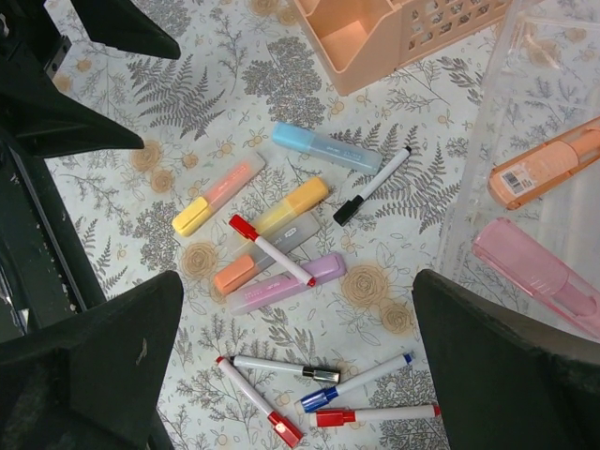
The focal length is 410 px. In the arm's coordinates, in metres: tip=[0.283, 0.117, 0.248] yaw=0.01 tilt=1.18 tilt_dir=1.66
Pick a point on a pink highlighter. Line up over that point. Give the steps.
Pink highlighter: at (509, 250)
Where the gripper would land: (348, 323)
Error right in the picture ≈ 0.101 m
Error up in the picture ≈ 0.028 m
Picture right, in the arm's axes = (cos(yaw), sin(yaw)) = (cos(0.01), sin(0.01)) = (1.000, 0.010)
Picture up, in the arm's axes = (-sin(yaw), cos(yaw)) = (-0.010, 1.000)
Move = error right · picture right + error up · picture up = 0.101 · (1.000, 0.010) + 0.028 · (-0.010, 1.000) = (0.101, 0.029) m
Goal = tip + move = (0.283, 0.117) + (0.101, 0.029) = (0.384, 0.146) m
Length of the move = √(0.101² + 0.029²) = 0.105 m
Lined up already (within 0.02 m)? 0.105 ≥ 0.02, so no
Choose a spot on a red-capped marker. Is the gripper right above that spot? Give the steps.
Red-capped marker: at (241, 225)
Where the gripper would land: (348, 323)
Error right in the picture ≈ -0.099 m
Error up in the picture ≈ 0.092 m
Picture right, in the arm's axes = (cos(yaw), sin(yaw)) = (cos(0.01), sin(0.01)) = (1.000, 0.010)
Picture up, in the arm's axes = (-sin(yaw), cos(yaw)) = (-0.010, 1.000)
Move = error right · picture right + error up · picture up = -0.099 · (1.000, 0.010) + 0.092 · (-0.010, 1.000) = (-0.100, 0.091) m
Goal = tip + move = (0.283, 0.117) + (-0.100, 0.091) = (0.183, 0.208) m
Length of the move = √((-0.100)² + 0.091²) = 0.135 m
Lined up (within 0.02 m)? 0.135 ≥ 0.02, so no
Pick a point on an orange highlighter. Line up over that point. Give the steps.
Orange highlighter: at (542, 168)
Where the gripper would land: (348, 323)
Error right in the picture ≈ 0.126 m
Error up in the picture ≈ 0.076 m
Picture right, in the arm's axes = (cos(yaw), sin(yaw)) = (cos(0.01), sin(0.01)) = (1.000, 0.010)
Picture up, in the arm's axes = (-sin(yaw), cos(yaw)) = (-0.010, 1.000)
Move = error right · picture right + error up · picture up = 0.126 · (1.000, 0.010) + 0.076 · (-0.010, 1.000) = (0.125, 0.077) m
Goal = tip + move = (0.283, 0.117) + (0.125, 0.077) = (0.408, 0.194) m
Length of the move = √(0.125² + 0.077²) = 0.147 m
Lined up already (within 0.02 m)? 0.147 ≥ 0.02, so no
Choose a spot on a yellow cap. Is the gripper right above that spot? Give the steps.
Yellow cap: at (197, 213)
Where the gripper would land: (348, 323)
Error right in the picture ≈ -0.151 m
Error up in the picture ≈ 0.112 m
Picture right, in the arm's axes = (cos(yaw), sin(yaw)) = (cos(0.01), sin(0.01)) = (1.000, 0.010)
Picture up, in the arm's axes = (-sin(yaw), cos(yaw)) = (-0.010, 1.000)
Move = error right · picture right + error up · picture up = -0.151 · (1.000, 0.010) + 0.112 · (-0.010, 1.000) = (-0.152, 0.110) m
Goal = tip + move = (0.283, 0.117) + (-0.152, 0.110) = (0.131, 0.227) m
Length of the move = √((-0.152)² + 0.110²) = 0.188 m
Lined up (within 0.02 m)? 0.188 ≥ 0.02, so no
